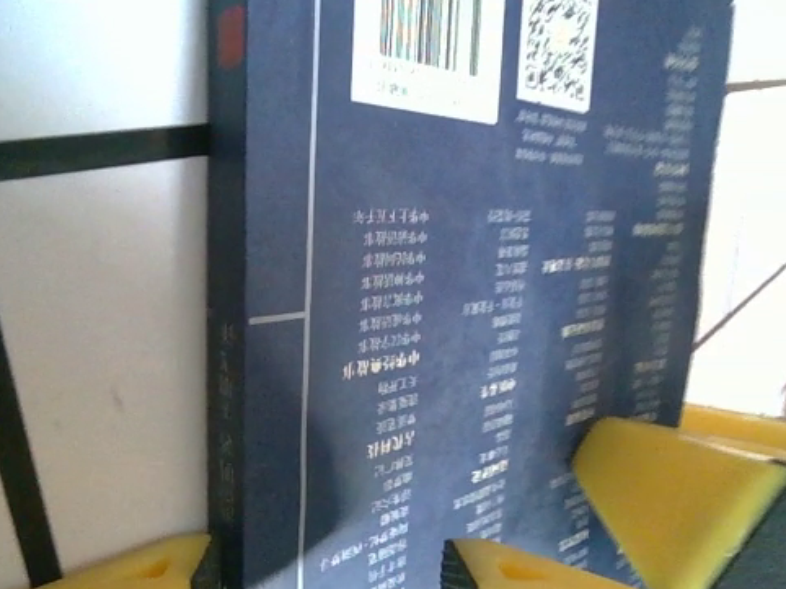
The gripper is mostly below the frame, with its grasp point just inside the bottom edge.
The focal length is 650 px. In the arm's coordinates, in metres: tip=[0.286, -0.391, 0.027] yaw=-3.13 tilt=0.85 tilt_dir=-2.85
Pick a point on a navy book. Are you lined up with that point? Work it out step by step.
Navy book: at (493, 346)
Going straight down, the gripper lands at: (315, 557)
Offset right in the picture ~ 0.042 m
Offset up in the picture ~ 0.026 m
Picture right, in the arm's axes = (cos(yaw), sin(yaw)) = (cos(-3.13), sin(-3.13)) = (-1.000, -0.012)
Picture up, in the arm's axes = (-sin(yaw), cos(yaw)) = (0.012, -1.000)
Move = offset right * picture right + offset up * picture up = 0.042 * (-1.000, -0.012) + 0.026 * (0.012, -1.000) = (-0.042, -0.027) m
New position = tip + move = (0.286, -0.391) + (-0.042, -0.027) = (0.244, -0.418) m
Length of the move = sqrt((-0.042)**2 + (-0.027)**2) = 0.050 m
Lined up (within 0.02 m)? 0.050 >= 0.02, so no
